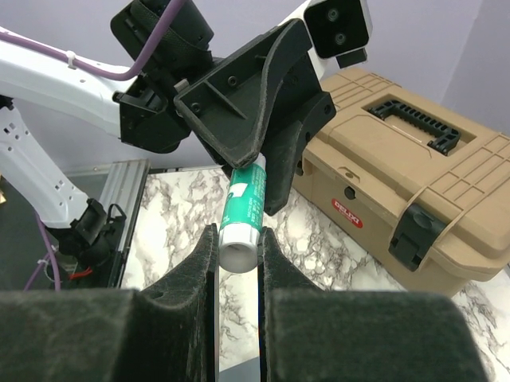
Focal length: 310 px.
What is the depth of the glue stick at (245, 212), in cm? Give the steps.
Physical span: about 1.8 cm
Endpoints: (223, 210), (262, 215)
Span in the image = sqrt((262 - 223)^2 + (215 - 210)^2) = 39 px
Depth = focal length * physical span / span in the image = 310 * 1.8 / 39 = 14.3 cm
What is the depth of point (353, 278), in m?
0.566
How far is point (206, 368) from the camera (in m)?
0.077
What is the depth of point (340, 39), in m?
0.236
